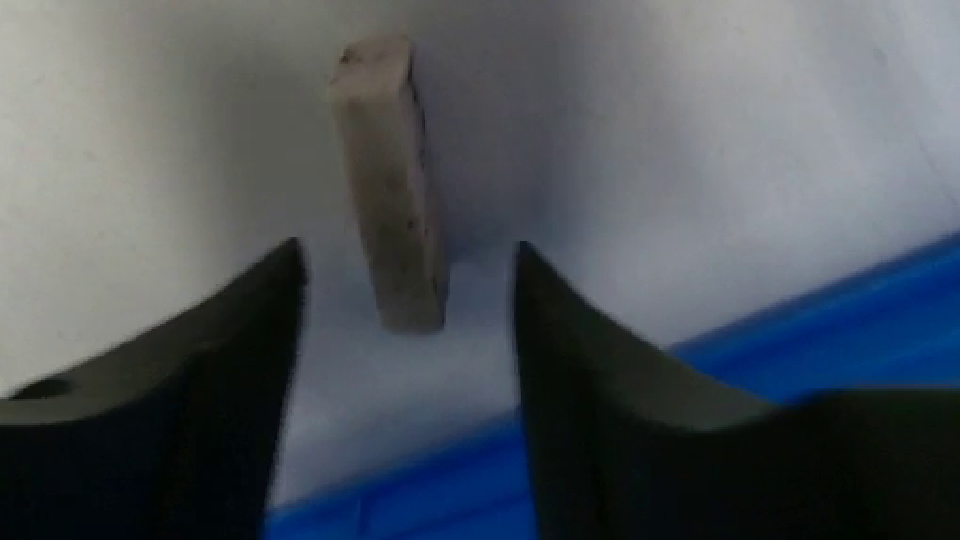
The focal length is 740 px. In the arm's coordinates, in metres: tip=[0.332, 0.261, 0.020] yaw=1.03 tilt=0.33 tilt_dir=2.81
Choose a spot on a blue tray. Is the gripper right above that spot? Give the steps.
Blue tray: pixel (433, 537)
Going straight down, the gripper lands at: (406, 254)
Offset right in the image ~ 0.007 m
Offset up in the image ~ -0.072 m
Image right, in the arm's axes = (cos(yaw), sin(yaw)) = (cos(1.03), sin(1.03)) = (0.515, 0.857)
Image up, in the arm's axes = (-sin(yaw), cos(yaw)) = (-0.857, 0.515)
Move = offset right * image right + offset up * image up = 0.007 * (0.515, 0.857) + (-0.072) * (-0.857, 0.515) = (0.065, -0.031) m
New position = tip + move = (0.332, 0.261) + (0.065, -0.031) = (0.397, 0.230) m
Length of the move = sqrt(0.065**2 + (-0.031)**2) = 0.072 m
Lined up (within 0.02 m)? 0.072 >= 0.02, so no
